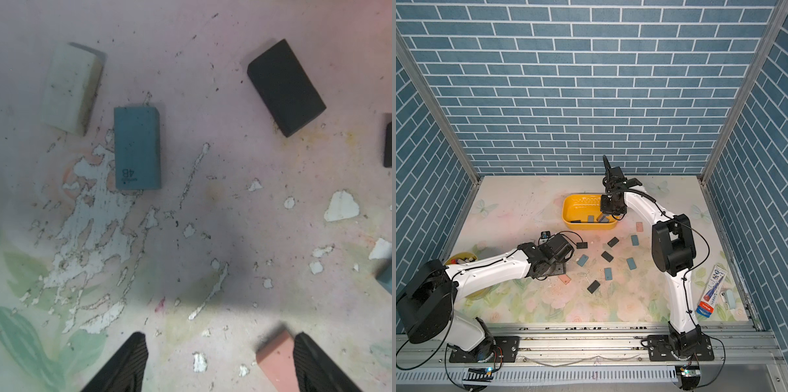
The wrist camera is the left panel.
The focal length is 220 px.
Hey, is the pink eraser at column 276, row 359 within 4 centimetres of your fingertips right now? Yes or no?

No

